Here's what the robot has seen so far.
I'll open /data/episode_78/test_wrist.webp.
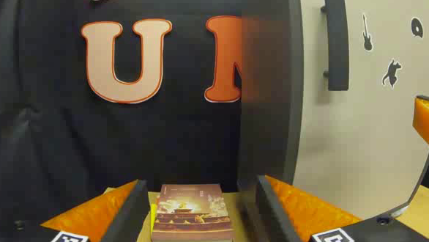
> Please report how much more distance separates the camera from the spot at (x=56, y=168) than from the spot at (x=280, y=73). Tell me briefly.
By about 15.6 inches.
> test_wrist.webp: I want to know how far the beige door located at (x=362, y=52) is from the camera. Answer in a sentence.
Its depth is about 10.9 inches.
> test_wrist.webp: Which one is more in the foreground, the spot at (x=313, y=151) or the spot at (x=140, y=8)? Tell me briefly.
The spot at (x=313, y=151).
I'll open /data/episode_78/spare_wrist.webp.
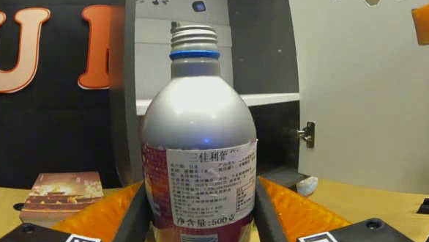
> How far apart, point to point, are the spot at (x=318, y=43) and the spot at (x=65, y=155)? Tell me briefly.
Close to 30.7 inches.
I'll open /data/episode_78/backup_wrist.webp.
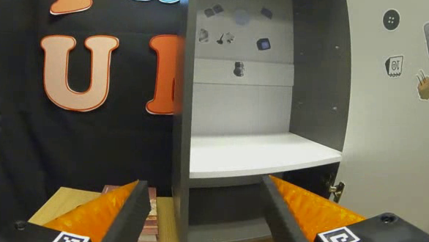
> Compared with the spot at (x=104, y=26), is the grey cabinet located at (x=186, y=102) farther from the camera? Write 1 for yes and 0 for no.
0
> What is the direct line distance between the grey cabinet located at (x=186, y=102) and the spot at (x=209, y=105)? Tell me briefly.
Roughly 12.2 inches.
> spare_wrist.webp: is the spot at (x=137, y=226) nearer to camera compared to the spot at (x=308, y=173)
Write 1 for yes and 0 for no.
1
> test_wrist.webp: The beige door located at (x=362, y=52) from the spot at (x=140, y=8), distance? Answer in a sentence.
That's roughly 26.7 inches.
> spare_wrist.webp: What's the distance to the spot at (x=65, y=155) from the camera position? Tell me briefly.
25.2 inches, roughly.
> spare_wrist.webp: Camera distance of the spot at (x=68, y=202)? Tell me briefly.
About 14.2 inches.
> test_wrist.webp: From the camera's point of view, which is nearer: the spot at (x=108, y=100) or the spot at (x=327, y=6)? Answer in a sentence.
The spot at (x=327, y=6) is closer.
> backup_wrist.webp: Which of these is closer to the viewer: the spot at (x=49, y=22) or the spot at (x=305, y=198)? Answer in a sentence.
Pretty sure it's the spot at (x=305, y=198).
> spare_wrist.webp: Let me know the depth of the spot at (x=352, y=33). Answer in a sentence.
The depth is 13.2 inches.
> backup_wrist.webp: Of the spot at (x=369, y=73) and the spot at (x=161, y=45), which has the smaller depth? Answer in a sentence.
The spot at (x=369, y=73) is closer.
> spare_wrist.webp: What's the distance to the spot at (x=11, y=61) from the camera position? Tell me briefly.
Somewhere near 20.1 inches.
